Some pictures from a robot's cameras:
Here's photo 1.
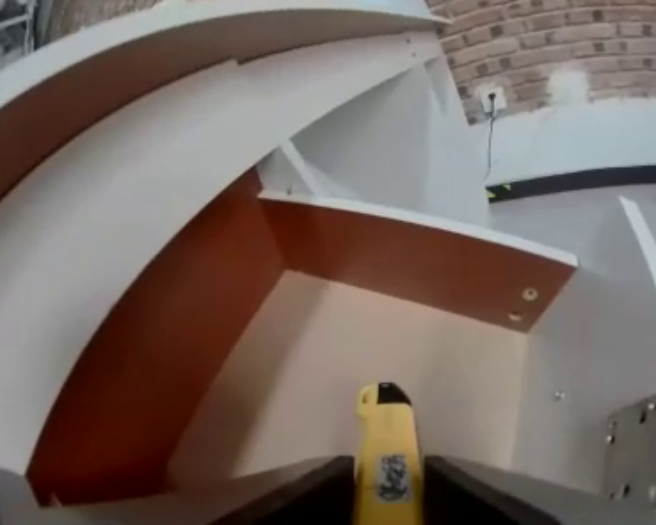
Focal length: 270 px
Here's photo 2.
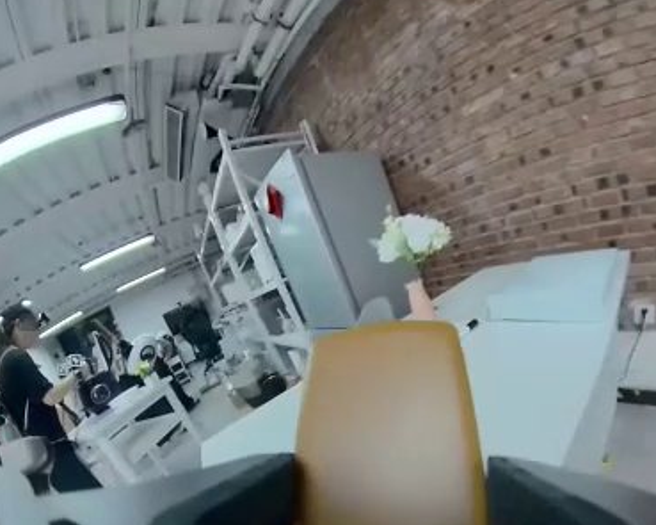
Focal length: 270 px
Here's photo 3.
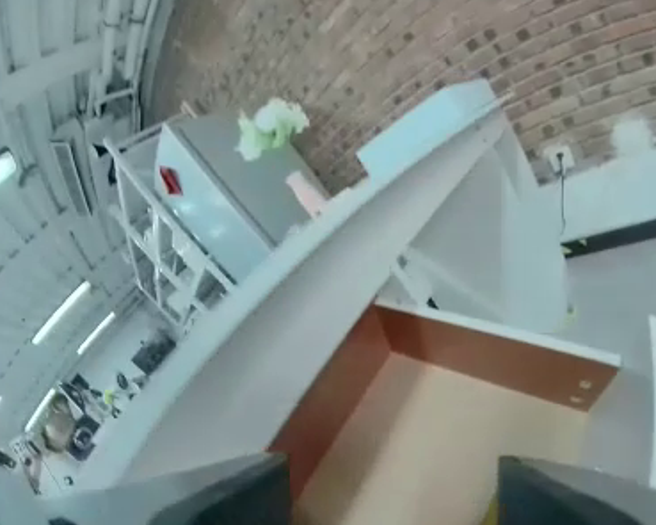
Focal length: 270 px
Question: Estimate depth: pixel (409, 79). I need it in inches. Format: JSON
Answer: {"answer_in": 41.4}

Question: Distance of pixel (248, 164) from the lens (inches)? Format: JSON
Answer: {"answer_in": 52.7}

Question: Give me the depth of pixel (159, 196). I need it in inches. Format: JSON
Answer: {"answer_in": 62.9}

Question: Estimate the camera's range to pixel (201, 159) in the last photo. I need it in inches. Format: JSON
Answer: {"answer_in": 47.6}

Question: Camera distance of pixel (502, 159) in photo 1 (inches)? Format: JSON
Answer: {"answer_in": 38.5}

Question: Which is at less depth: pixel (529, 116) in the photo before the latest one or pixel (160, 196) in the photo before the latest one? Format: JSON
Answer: {"answer": "pixel (529, 116) in the photo before the latest one"}

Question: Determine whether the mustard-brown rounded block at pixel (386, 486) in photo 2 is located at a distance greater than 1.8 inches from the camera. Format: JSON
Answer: {"answer": true}

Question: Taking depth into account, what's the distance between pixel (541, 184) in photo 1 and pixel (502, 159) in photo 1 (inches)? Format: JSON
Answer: {"answer_in": 8.0}

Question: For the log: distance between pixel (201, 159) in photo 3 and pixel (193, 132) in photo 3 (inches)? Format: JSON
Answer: {"answer_in": 6.0}

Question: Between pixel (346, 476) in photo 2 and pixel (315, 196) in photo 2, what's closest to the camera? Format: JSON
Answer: {"answer": "pixel (346, 476) in photo 2"}

